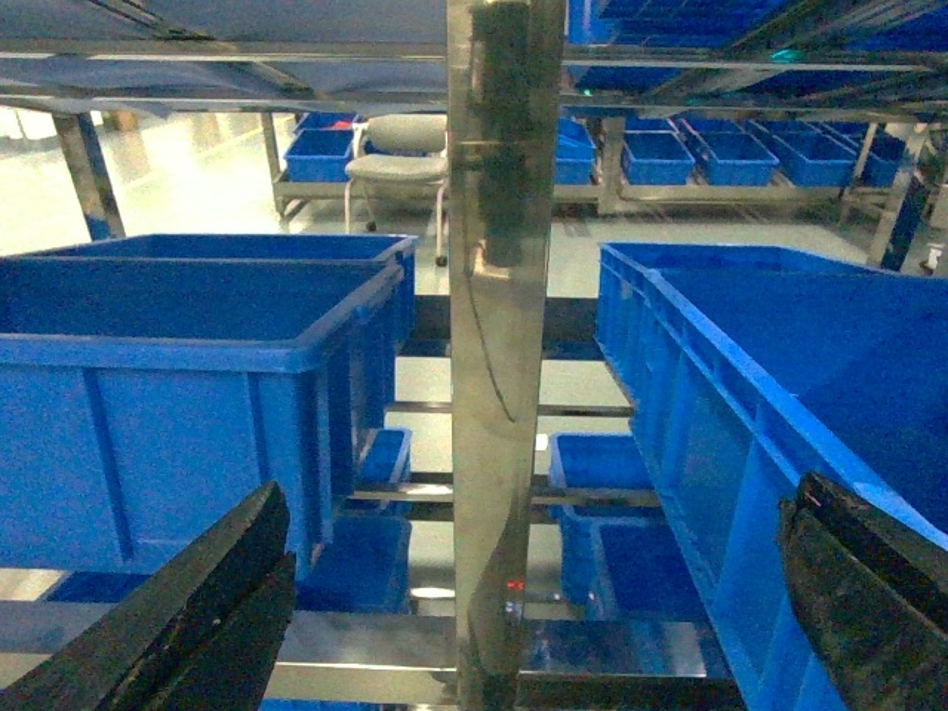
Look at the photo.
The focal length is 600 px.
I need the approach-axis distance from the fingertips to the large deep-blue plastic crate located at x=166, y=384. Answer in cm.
23.4cm.
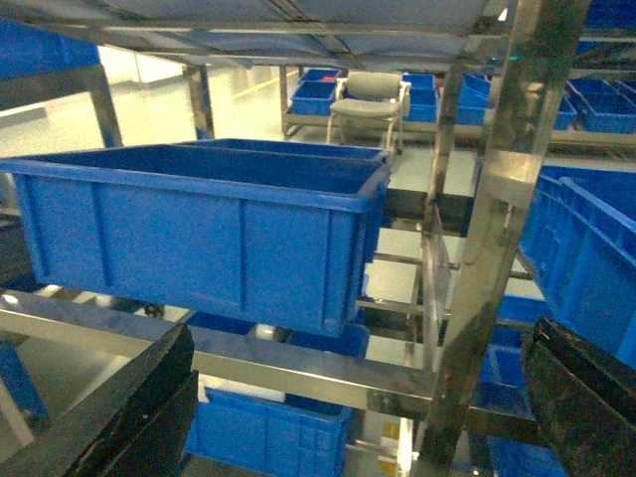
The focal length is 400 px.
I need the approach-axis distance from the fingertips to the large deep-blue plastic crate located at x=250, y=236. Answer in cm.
32.4cm.
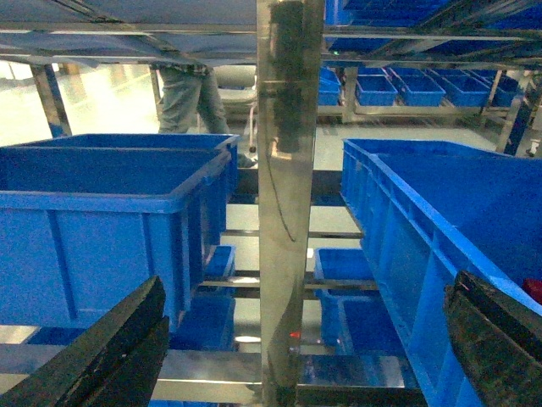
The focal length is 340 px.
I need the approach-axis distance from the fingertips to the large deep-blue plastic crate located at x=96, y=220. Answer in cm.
23.3cm.
